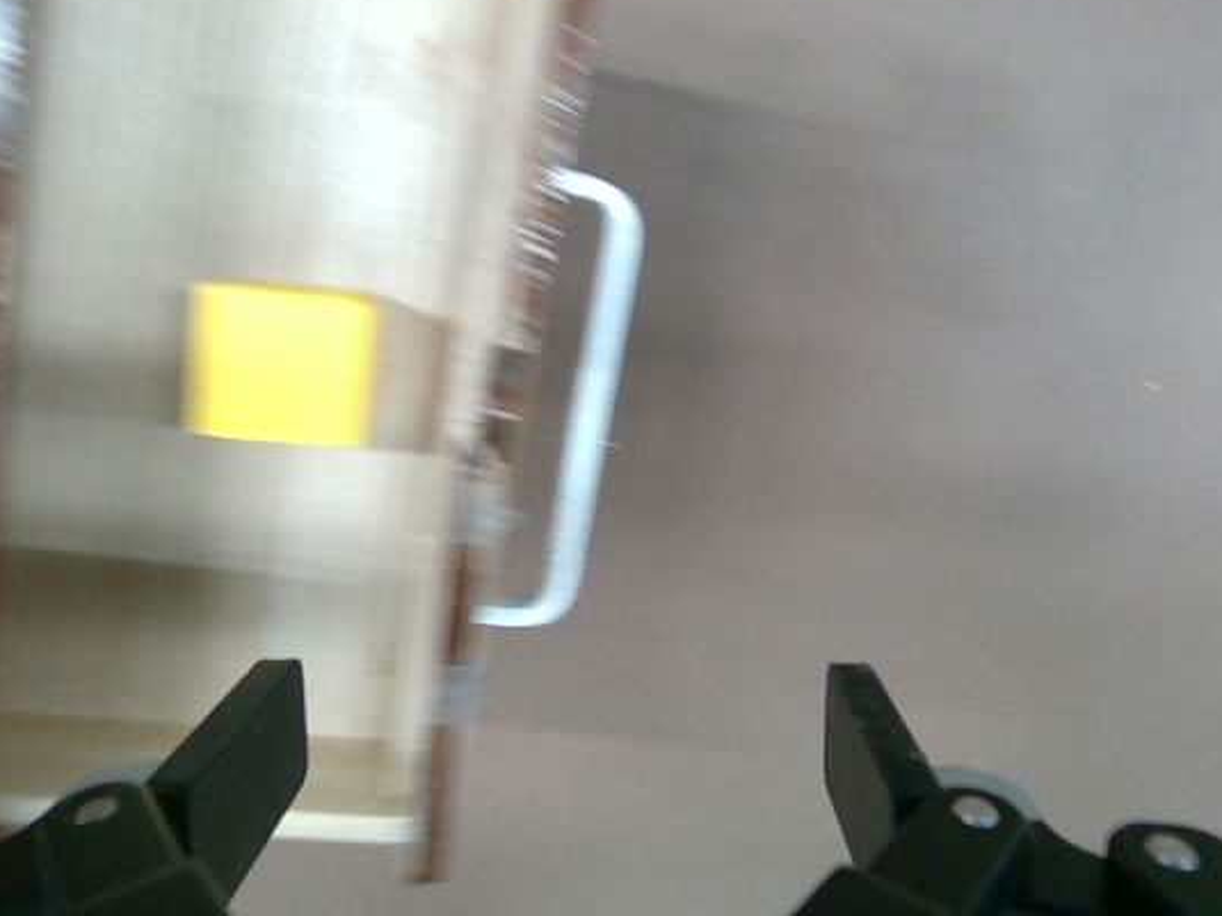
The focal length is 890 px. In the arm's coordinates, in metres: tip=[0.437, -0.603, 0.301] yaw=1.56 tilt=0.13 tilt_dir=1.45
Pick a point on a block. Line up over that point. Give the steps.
Block: pixel (282, 366)
Where the gripper would land: (526, 437)
Error right in the image ≈ -0.081 m
Error up in the image ≈ 0.055 m
Image right, in the arm's axes = (cos(yaw), sin(yaw)) = (cos(1.56), sin(1.56)) = (0.011, 1.000)
Image up, in the arm's axes = (-sin(yaw), cos(yaw)) = (-1.000, 0.011)
Move = error right × image right + error up × image up = -0.081 × (0.011, 1.000) + 0.055 × (-1.000, 0.011) = (-0.056, -0.080) m
New position = tip + move = (0.437, -0.603) + (-0.056, -0.080) = (0.381, -0.683) m
Length of the move = √((-0.056)² + (-0.080)²) = 0.098 m
Lined up to begin with (within 0.02 m)? 0.098 ≥ 0.02, so no
